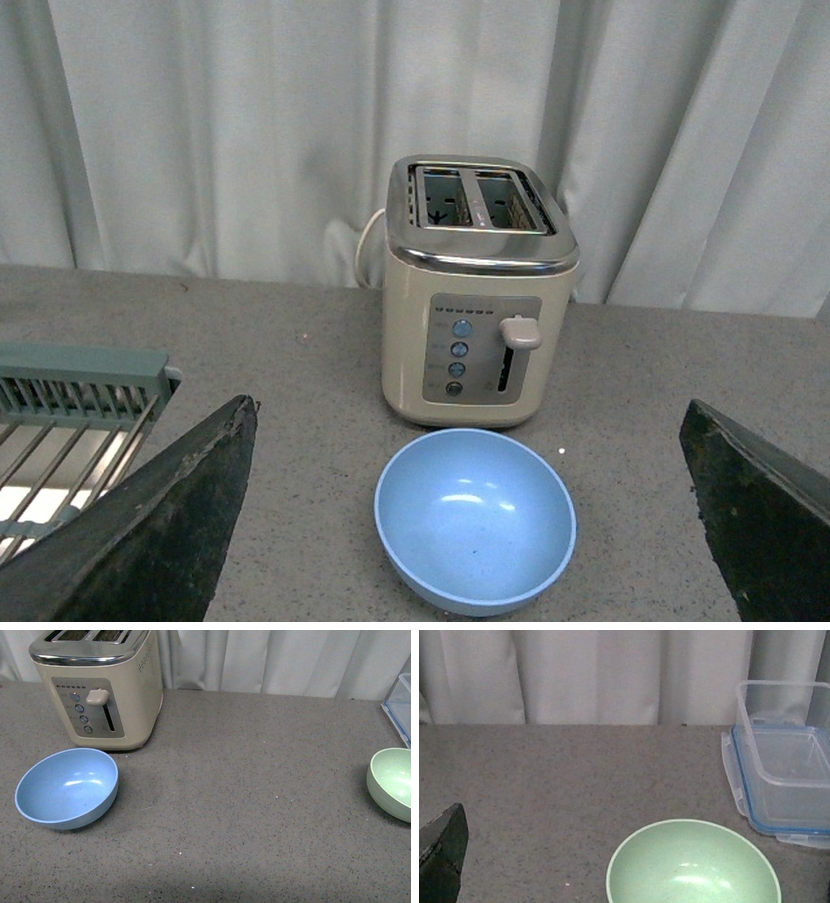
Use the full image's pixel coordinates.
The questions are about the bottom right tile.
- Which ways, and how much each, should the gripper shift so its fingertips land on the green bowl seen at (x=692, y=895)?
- Right: 6.4 centimeters / down: 27.8 centimeters / forward: 19.8 centimeters
